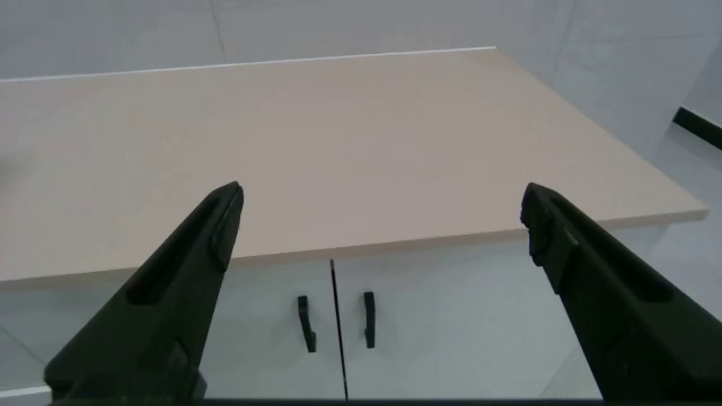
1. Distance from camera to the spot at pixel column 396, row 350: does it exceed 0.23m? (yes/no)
Yes
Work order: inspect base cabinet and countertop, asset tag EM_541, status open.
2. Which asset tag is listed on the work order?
EM_541
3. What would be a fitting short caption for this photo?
Robot gripper facing a bare countertop
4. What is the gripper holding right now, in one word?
Nothing
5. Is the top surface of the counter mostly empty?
Yes, the countertop looks mostly bare.
